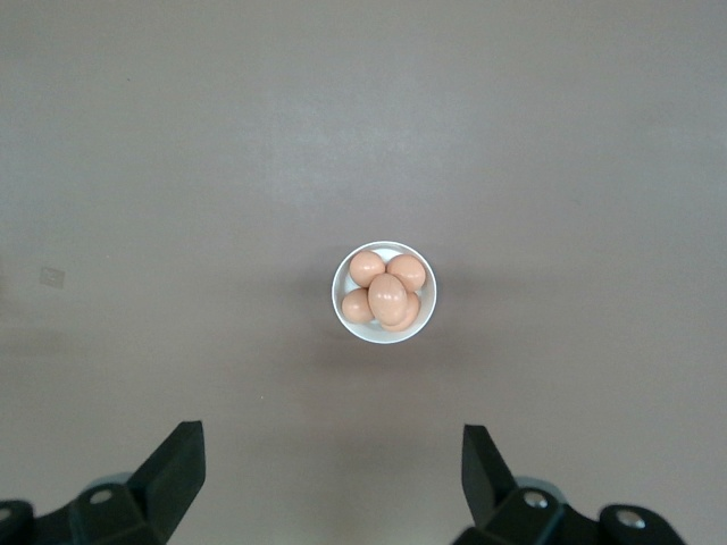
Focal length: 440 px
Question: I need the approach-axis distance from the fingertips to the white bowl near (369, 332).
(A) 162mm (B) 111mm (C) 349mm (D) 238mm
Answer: (C) 349mm

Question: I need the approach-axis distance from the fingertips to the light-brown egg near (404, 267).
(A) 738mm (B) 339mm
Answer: (B) 339mm

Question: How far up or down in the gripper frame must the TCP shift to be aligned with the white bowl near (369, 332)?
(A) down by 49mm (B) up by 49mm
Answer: (A) down by 49mm

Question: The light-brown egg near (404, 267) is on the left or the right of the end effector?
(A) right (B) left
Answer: (A) right

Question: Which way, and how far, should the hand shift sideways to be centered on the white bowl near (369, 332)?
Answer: Right by 18mm

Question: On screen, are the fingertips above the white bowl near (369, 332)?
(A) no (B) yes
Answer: (A) no

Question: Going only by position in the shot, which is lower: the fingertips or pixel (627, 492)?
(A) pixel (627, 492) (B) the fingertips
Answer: (A) pixel (627, 492)

